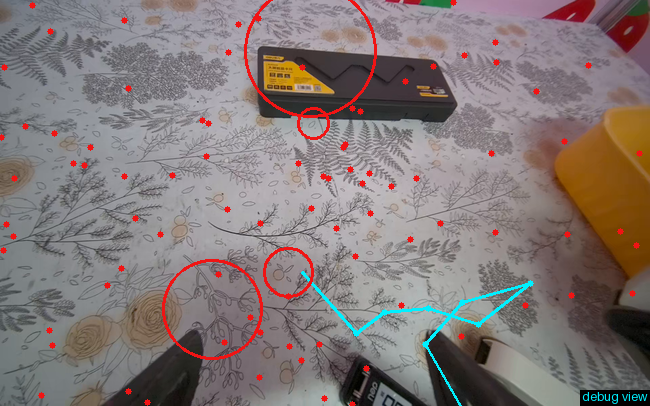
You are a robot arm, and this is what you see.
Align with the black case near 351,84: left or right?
Right
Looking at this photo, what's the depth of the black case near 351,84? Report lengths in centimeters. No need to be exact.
28 centimetres
